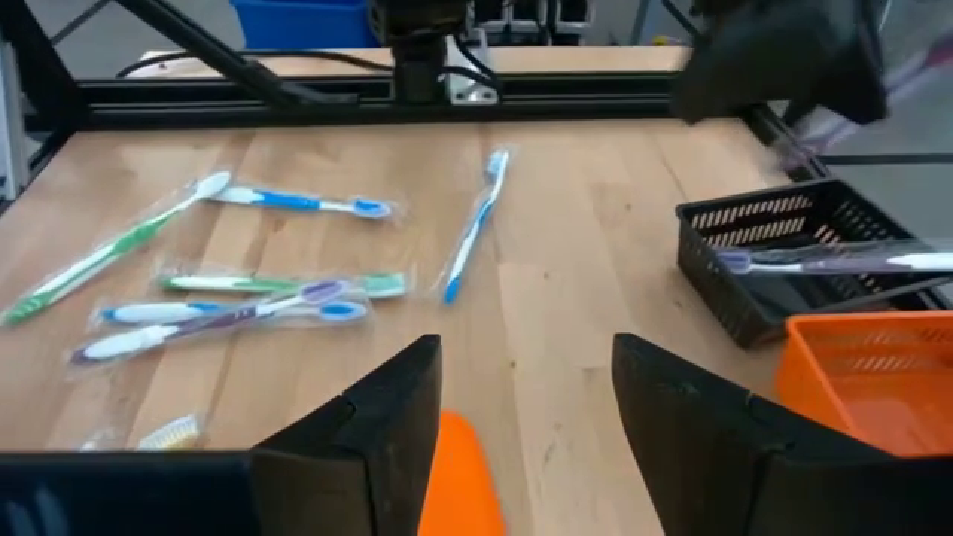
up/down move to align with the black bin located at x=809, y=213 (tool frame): down by 4 centimeters
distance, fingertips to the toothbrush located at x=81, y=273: 40 centimeters
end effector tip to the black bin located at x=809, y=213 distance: 39 centimeters
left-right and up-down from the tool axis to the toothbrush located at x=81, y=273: left by 31 centimeters; down by 7 centimeters
